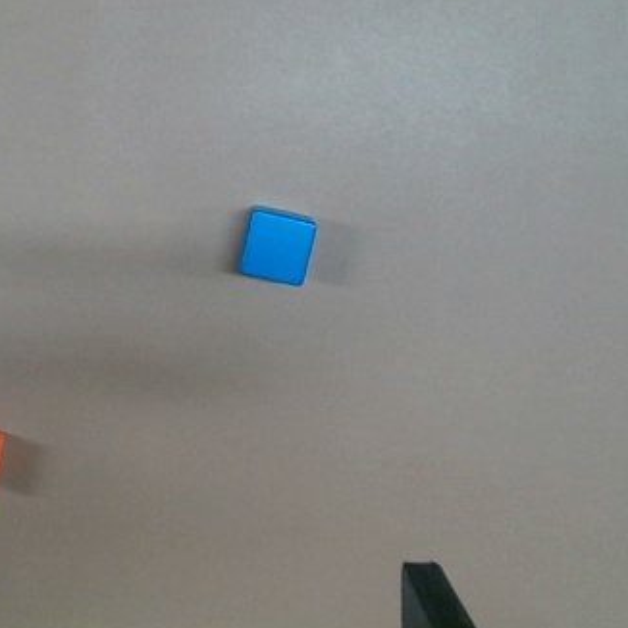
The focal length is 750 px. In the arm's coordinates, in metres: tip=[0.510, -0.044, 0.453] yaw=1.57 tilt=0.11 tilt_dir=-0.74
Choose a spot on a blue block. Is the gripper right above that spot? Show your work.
Blue block: pixel (276, 255)
Going straight down, the gripper lands at: (251, 277)
Gap right in the image: about 0.019 m
Gap up in the image: about 0.017 m
Image right, in the arm's axes = (cos(yaw), sin(yaw)) = (cos(1.57), sin(1.57)) = (0.001, 1.000)
Image up, in the arm's axes = (-sin(yaw), cos(yaw)) = (-1.000, 0.001)
Move = gap right * image right + gap up * image up = 0.019 * (0.001, 1.000) + 0.017 * (-1.000, 0.001) = (-0.017, 0.019) m
Target = tip + move = (0.510, -0.044) + (-0.017, 0.019) = (0.493, -0.025) m
Length of the move = sqrt((-0.017)^2 + 0.019^2) = 0.025 m
Lined up (within 0.02 m)? 0.025 >= 0.02, so no
